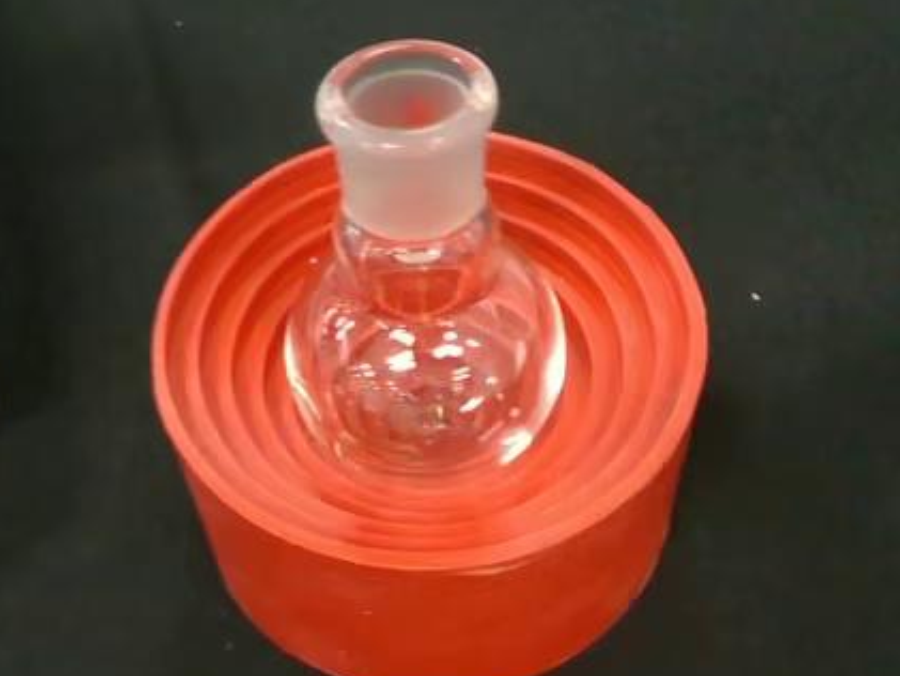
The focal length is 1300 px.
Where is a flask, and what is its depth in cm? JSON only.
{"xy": [424, 339], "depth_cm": 21.4}
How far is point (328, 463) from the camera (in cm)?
22.4
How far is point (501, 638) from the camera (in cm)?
21.6
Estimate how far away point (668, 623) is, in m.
0.24
